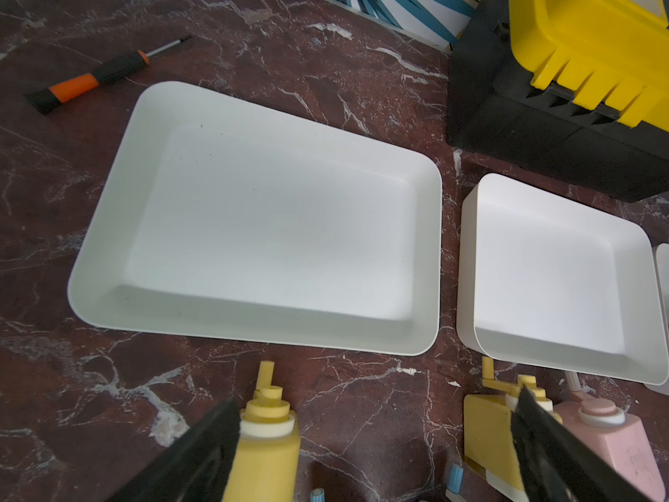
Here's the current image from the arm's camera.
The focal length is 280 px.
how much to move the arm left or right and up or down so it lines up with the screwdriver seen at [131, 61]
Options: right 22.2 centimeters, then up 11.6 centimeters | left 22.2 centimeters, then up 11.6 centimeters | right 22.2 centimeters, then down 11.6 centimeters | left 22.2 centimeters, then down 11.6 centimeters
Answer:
left 22.2 centimeters, then up 11.6 centimeters
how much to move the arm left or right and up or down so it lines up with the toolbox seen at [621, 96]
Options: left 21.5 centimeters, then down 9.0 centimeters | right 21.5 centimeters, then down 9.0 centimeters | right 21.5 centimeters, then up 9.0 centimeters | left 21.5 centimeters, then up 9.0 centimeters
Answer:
right 21.5 centimeters, then up 9.0 centimeters
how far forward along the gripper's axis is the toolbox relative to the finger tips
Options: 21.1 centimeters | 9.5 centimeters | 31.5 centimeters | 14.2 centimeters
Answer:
21.1 centimeters
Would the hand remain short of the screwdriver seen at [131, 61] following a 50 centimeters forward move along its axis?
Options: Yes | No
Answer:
No
